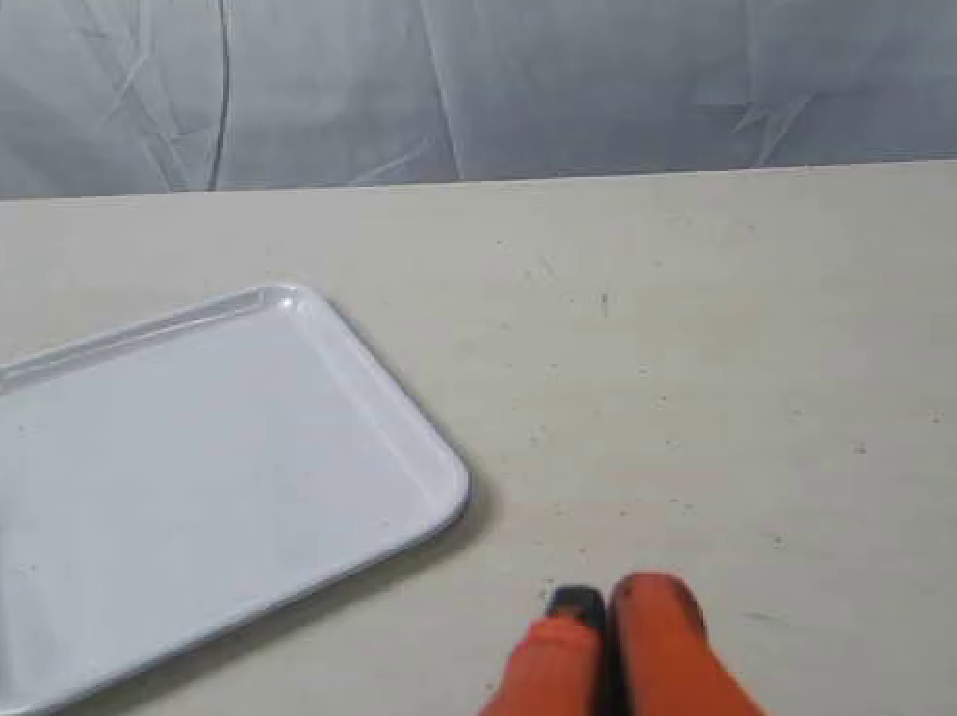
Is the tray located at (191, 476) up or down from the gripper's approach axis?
It's down.
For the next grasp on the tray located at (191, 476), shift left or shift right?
Left, that's it.
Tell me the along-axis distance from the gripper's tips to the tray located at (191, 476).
Roughly 29.1 centimetres ahead of the tips.
